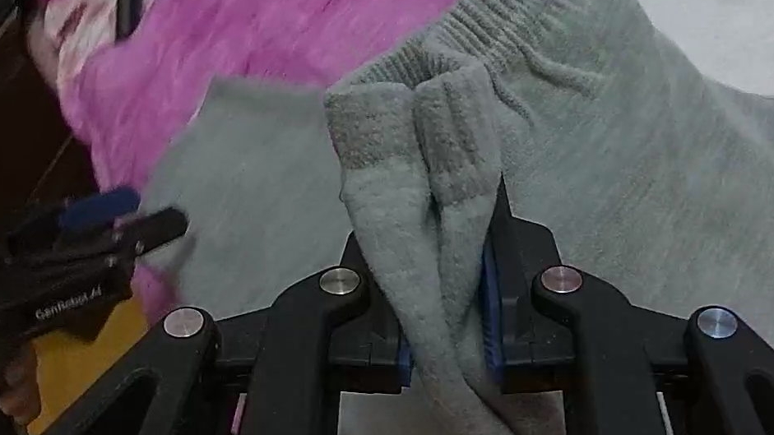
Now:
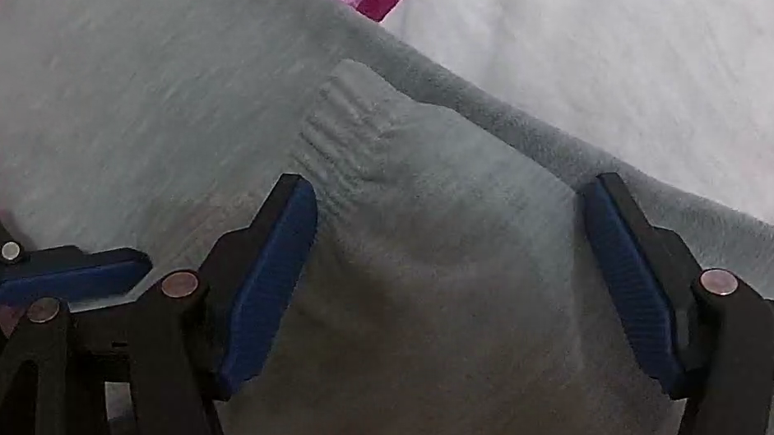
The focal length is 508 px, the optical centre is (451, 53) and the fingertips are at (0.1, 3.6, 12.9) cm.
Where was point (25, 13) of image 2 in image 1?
[185, 177]
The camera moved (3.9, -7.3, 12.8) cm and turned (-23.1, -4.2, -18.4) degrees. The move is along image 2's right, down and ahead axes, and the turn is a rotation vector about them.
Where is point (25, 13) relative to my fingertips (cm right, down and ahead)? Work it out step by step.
Same point in image 1: (185, 177)
Lens distortion: too large to triangulate
Depth ≈ 16.9 cm
Right of the camera ≈ -19.3 cm
Down from the camera ≈ -1.8 cm
From the fingertips = (right, down, depth) − fingertips = (-19.3, -1.8, 16.9) − (0.1, 3.6, 12.9) = (-19.4, -5.4, 4.0) cm
Between the fingers? no
